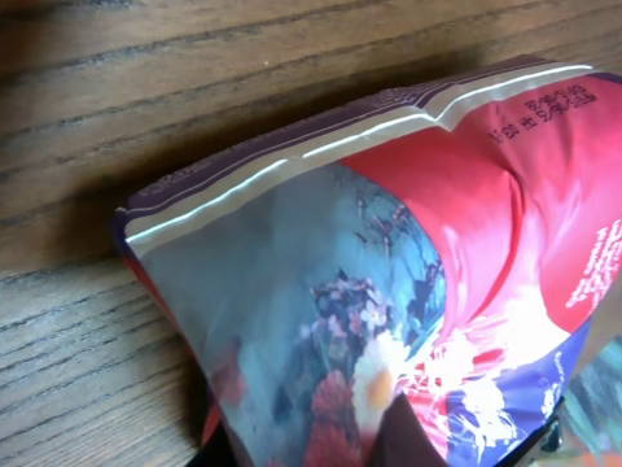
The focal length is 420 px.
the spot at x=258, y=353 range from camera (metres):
0.060
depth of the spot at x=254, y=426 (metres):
0.058
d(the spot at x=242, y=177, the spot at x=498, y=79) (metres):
0.063
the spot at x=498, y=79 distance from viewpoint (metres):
0.094
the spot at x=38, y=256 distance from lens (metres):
0.079
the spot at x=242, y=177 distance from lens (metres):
0.074
